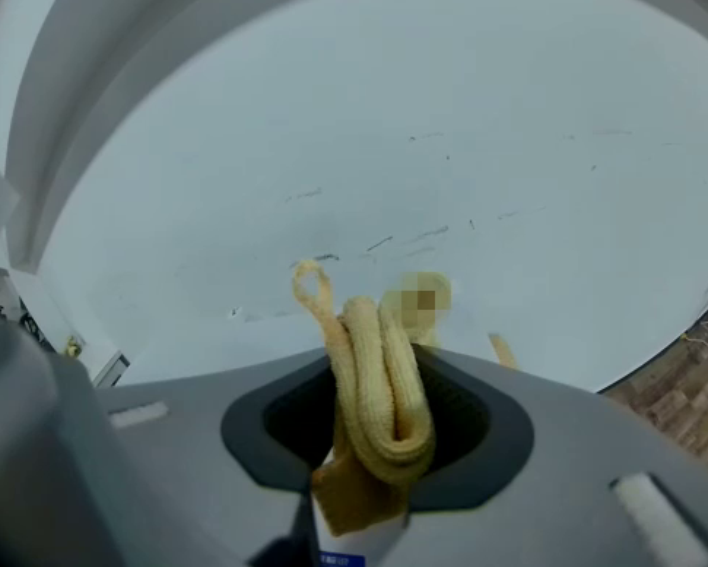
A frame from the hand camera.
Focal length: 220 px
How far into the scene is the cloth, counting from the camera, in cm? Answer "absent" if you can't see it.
8.5 centimetres.
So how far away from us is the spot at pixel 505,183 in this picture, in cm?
23.3 centimetres.
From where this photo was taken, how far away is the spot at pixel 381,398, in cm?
8.4 centimetres.
